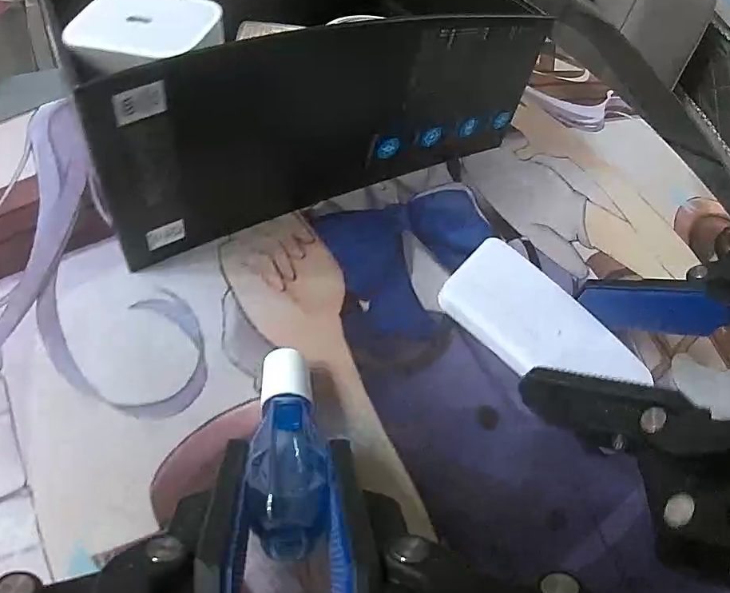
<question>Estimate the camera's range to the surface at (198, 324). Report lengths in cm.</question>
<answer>14.5cm</answer>
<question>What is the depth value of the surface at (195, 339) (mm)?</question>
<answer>142mm</answer>
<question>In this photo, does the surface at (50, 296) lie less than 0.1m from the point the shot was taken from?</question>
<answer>no</answer>
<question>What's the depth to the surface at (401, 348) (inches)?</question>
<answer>6.1in</answer>
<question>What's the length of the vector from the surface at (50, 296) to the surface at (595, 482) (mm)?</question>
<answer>192mm</answer>
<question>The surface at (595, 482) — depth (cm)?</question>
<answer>14.1cm</answer>
